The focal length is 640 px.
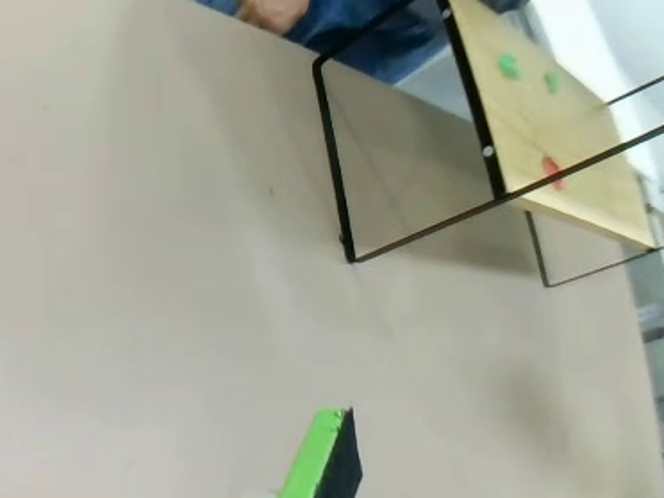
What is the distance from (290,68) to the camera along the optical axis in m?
0.644

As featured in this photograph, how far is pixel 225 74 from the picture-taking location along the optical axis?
568mm

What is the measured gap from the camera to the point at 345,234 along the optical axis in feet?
1.952

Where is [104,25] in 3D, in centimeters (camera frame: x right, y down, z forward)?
(-18.1, -18.3, 47.9)

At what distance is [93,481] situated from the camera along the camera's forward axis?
346mm

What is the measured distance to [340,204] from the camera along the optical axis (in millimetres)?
607

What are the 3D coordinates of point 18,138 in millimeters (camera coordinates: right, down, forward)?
(-206, -75, 386)

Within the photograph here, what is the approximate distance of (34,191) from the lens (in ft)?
1.268

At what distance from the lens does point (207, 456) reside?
42.0cm

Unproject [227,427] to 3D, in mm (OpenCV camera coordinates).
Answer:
(-72, 126, 438)

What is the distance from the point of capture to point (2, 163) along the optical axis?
0.371m

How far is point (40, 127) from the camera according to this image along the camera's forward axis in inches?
15.85
